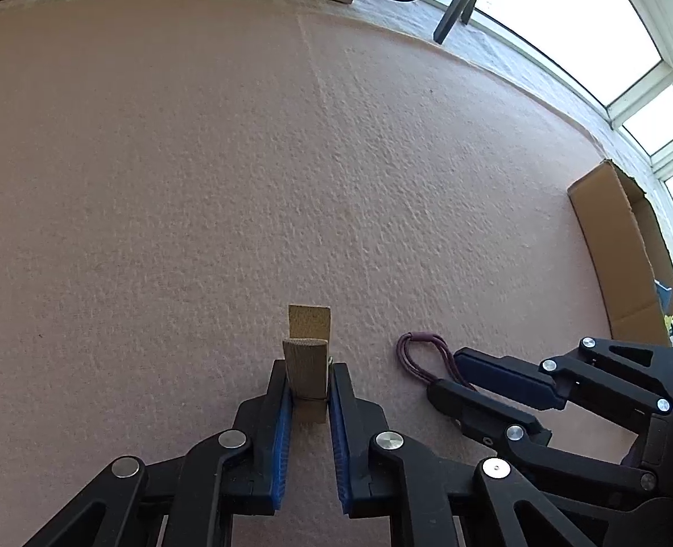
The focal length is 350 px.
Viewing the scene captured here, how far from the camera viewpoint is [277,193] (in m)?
0.16

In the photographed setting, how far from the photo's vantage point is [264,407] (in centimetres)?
9.2

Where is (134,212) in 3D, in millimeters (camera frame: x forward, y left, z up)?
(131, 86, 27)

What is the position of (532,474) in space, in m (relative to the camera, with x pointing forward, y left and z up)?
(0.095, -0.071, -0.070)

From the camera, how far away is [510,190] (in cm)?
25.6

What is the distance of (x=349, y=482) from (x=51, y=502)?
11.2 cm

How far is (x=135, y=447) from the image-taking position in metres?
0.10

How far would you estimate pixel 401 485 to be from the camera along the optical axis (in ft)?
0.22

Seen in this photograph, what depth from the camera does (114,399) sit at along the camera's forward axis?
10.2cm

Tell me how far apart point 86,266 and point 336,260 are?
0.11 m

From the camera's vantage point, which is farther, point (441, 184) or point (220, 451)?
point (441, 184)

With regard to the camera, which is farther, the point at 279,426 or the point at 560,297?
the point at 560,297

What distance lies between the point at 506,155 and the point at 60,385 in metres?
0.35

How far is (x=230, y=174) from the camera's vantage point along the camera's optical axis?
157 millimetres

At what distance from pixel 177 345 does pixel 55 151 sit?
11.7 cm

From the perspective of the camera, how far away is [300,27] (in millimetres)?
237

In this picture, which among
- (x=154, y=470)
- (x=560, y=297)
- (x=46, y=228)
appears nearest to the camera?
(x=154, y=470)

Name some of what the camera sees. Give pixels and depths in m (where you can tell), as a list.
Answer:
- cardboard box (615,254)
- clothespin (306,365): 0.097 m
